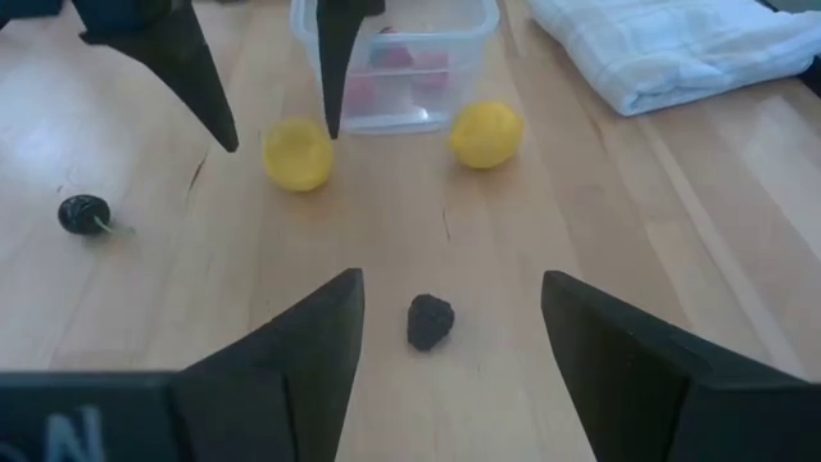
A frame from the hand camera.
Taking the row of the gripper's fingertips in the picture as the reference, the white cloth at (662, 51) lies above it.
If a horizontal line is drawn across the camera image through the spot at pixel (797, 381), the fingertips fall above it.
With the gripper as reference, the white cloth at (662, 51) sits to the right.
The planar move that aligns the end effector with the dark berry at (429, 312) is 0 centimetres left and 6 centimetres down.
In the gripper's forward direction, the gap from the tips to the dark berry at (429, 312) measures 9 centimetres.
